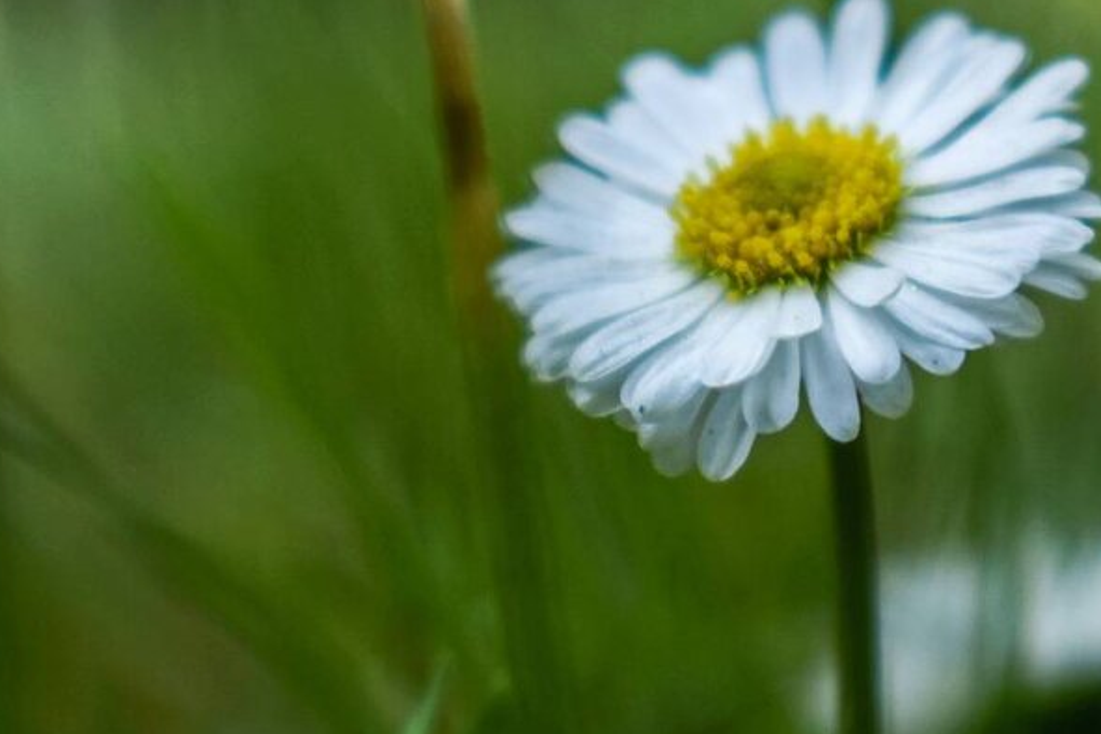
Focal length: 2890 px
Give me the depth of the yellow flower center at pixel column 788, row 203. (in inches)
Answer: about 4.3 in
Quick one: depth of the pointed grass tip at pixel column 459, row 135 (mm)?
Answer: about 108 mm
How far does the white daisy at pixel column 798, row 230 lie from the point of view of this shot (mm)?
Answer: about 108 mm
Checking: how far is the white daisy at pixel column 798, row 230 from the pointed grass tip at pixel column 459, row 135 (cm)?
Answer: about 1.3 cm
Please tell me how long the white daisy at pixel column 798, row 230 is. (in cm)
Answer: about 2.2 cm
